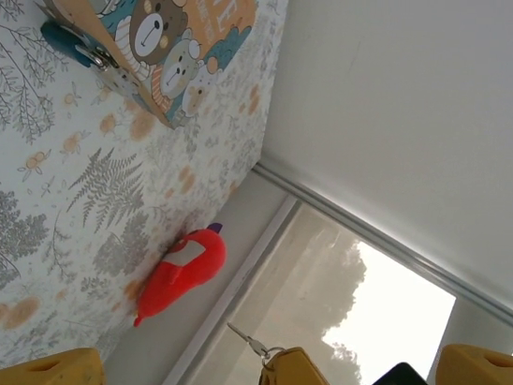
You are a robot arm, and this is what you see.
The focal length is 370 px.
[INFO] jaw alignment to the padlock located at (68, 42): Left by 0.127 metres and up by 0.077 metres.
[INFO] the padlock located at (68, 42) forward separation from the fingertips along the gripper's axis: 0.191 metres.
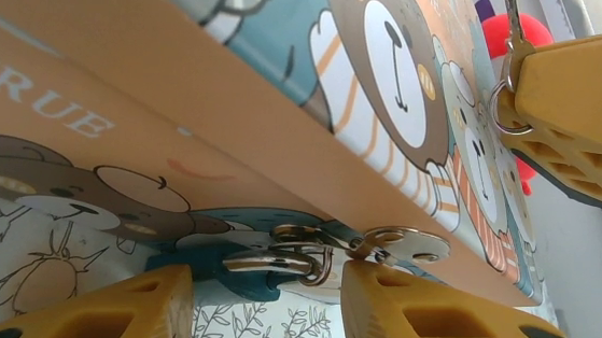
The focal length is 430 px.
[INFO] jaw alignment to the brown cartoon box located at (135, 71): Left by 0.014 metres and up by 0.058 metres.
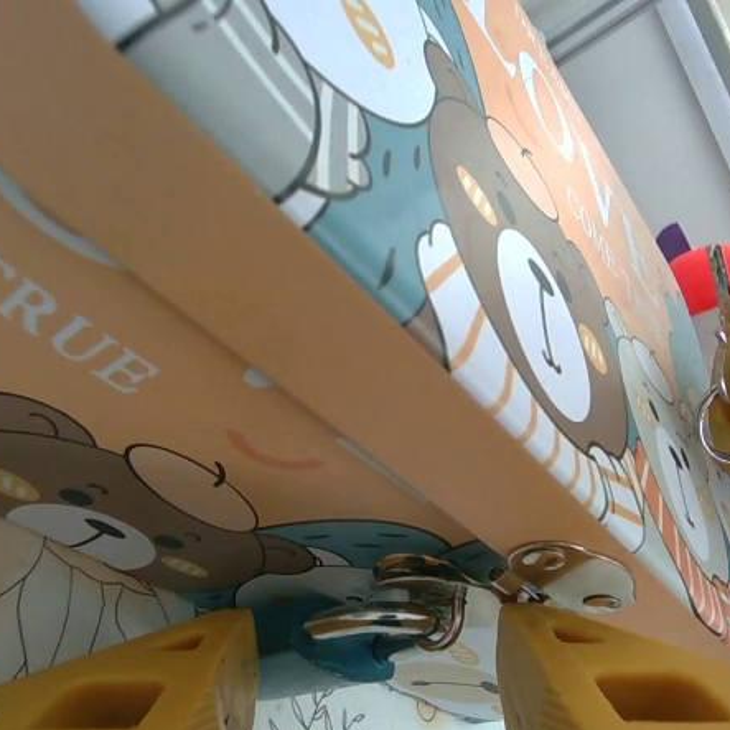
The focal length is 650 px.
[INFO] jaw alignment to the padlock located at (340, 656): Left by 0.006 metres and down by 0.005 metres.
